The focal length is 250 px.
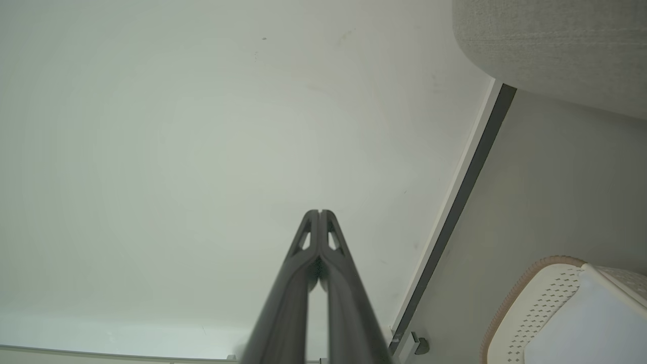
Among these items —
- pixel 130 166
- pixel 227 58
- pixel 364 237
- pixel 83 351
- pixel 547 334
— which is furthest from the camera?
pixel 83 351

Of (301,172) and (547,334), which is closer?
(547,334)

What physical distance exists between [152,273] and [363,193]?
28.96 inches

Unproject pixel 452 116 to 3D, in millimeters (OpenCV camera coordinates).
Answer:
(319, -209, 602)

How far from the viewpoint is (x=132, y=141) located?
586mm

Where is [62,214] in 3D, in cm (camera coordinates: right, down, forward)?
(-73.6, 3.9, 67.0)

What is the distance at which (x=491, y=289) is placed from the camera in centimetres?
62.7

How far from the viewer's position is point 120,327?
94.8cm

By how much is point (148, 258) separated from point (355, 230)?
0.66 m

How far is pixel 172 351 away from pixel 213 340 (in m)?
0.19

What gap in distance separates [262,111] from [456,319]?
0.81 m

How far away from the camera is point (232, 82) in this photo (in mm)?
536

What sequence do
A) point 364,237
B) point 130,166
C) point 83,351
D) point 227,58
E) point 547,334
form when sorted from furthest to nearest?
point 83,351 → point 364,237 → point 130,166 → point 227,58 → point 547,334

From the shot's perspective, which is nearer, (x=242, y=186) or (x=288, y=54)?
(x=288, y=54)

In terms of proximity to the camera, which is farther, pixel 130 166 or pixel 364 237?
pixel 364 237

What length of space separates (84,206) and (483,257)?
1106 mm

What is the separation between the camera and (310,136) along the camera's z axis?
608 millimetres

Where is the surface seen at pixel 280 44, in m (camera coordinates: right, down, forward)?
(-0.087, -0.322, 0.504)

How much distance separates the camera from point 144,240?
739 millimetres

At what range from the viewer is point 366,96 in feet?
1.86

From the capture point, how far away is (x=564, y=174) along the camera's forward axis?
1.512 ft

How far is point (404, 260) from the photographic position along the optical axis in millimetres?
850

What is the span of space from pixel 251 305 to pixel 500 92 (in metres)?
1.01
